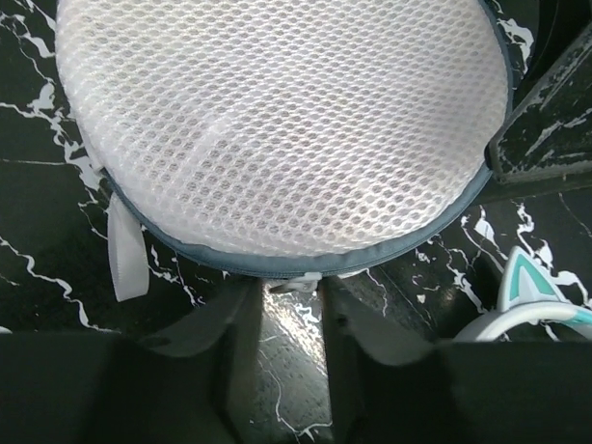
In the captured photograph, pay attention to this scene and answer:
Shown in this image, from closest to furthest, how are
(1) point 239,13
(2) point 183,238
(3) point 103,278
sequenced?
1. (2) point 183,238
2. (1) point 239,13
3. (3) point 103,278

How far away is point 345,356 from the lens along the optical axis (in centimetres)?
7.5

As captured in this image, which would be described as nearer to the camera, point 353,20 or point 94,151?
point 94,151

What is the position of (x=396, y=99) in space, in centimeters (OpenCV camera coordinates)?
(3.5, -4.2, 13.0)

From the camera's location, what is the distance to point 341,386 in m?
0.080

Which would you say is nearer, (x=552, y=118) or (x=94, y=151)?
(x=552, y=118)

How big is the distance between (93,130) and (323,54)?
3.19 inches

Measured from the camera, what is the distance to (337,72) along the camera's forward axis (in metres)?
0.132

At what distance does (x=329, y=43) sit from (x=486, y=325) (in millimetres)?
211

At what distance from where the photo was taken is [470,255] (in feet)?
0.935

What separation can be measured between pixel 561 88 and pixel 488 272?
0.219 metres

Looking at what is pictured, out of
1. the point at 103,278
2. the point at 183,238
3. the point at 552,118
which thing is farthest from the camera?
the point at 103,278

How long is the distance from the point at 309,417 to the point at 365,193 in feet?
0.572

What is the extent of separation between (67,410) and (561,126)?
11.6 cm

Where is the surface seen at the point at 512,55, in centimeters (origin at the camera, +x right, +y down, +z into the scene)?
(19.3, -14.8, 33.3)

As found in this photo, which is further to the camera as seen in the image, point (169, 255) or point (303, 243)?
point (169, 255)

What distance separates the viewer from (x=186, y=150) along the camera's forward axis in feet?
0.392

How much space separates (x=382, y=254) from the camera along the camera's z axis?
0.396 feet

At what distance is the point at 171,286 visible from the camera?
0.735 feet

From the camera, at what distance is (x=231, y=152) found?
0.120 metres

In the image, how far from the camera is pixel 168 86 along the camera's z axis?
123 millimetres

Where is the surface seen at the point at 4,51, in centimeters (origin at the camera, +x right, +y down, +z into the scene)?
(-17.2, -10.0, 22.2)

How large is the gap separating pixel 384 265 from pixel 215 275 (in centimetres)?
11.6
